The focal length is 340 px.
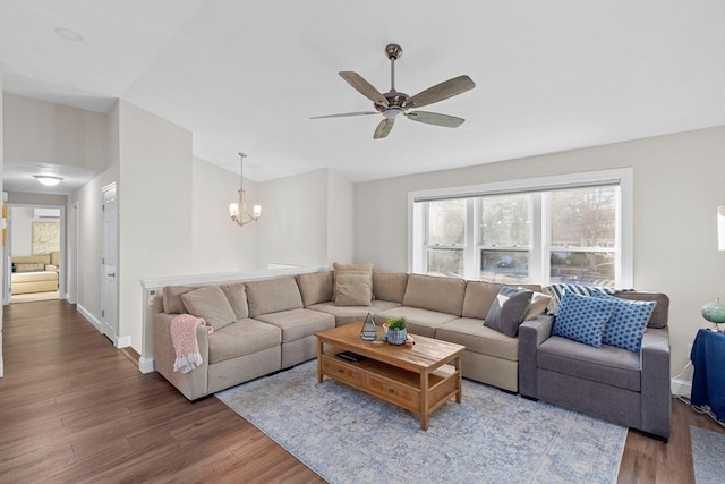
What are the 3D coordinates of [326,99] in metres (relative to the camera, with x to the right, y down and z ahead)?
(-0.35, -1.40, 3.35)

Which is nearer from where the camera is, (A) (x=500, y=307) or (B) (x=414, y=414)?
(B) (x=414, y=414)

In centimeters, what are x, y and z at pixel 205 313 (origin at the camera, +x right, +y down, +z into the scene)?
(-149, 68, 323)

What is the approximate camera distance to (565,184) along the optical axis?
12.1 feet

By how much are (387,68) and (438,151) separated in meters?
1.61

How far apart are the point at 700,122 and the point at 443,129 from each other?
7.02 feet

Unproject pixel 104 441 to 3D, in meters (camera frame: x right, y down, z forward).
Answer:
(-1.76, 1.36, 2.32)

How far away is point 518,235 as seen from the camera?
13.8ft

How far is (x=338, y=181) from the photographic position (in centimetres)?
548

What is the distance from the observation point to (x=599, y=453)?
2215 mm

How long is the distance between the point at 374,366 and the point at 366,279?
6.29 ft

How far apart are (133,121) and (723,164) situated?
19.8 feet

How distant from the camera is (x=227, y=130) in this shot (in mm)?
4508

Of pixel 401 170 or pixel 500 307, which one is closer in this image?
pixel 500 307

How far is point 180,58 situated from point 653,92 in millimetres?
3927

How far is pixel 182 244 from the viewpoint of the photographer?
4652 mm

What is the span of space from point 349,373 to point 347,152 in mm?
2873

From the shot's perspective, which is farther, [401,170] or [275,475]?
[401,170]

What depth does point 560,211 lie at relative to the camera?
3.88 metres

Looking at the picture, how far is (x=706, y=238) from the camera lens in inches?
116

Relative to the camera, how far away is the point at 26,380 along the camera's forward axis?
10.7 ft

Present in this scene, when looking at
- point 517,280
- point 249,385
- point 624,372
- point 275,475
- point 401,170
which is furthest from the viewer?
point 401,170

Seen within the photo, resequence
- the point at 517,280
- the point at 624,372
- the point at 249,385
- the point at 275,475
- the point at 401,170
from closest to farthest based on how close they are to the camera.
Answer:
the point at 275,475 → the point at 624,372 → the point at 249,385 → the point at 517,280 → the point at 401,170
